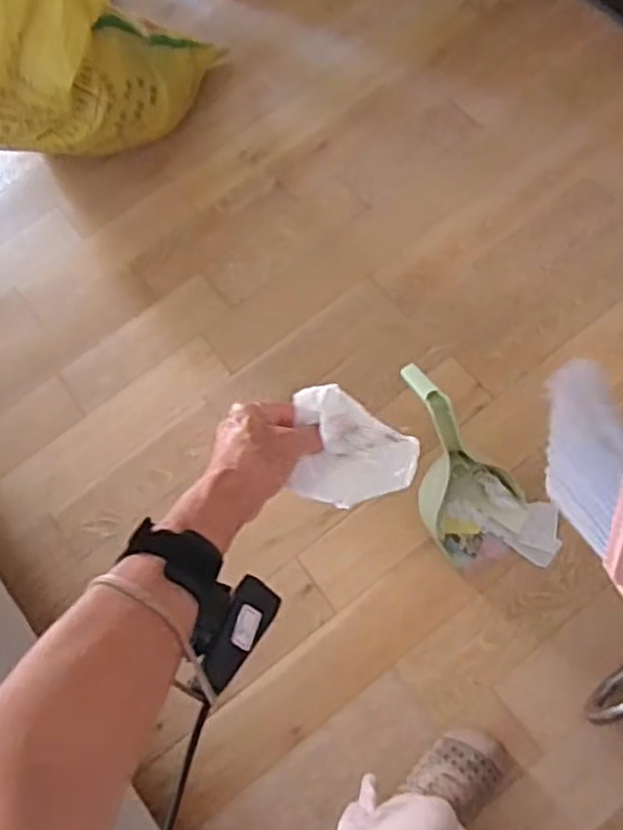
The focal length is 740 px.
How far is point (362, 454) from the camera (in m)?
0.548
